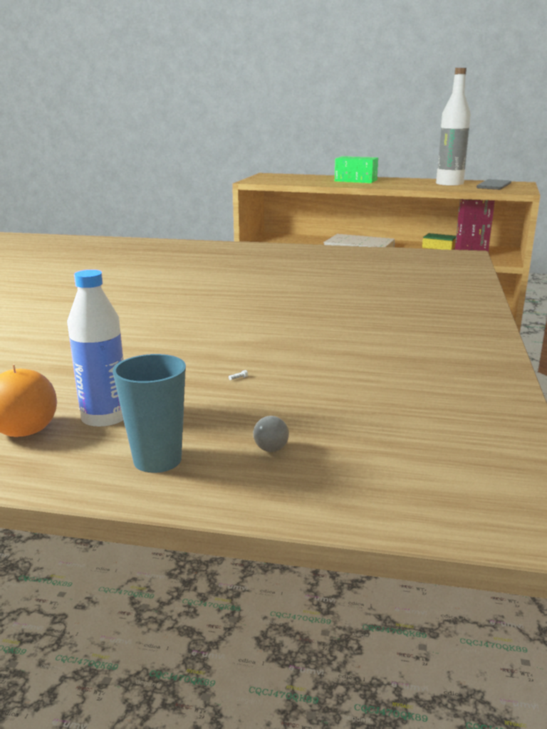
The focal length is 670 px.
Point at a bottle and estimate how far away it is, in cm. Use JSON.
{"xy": [95, 350], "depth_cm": 75.8}
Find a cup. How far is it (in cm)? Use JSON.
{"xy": [152, 408], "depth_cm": 66.3}
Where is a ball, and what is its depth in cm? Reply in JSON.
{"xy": [271, 433], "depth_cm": 71.6}
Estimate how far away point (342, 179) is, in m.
1.934
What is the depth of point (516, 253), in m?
1.922
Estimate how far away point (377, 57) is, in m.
3.693
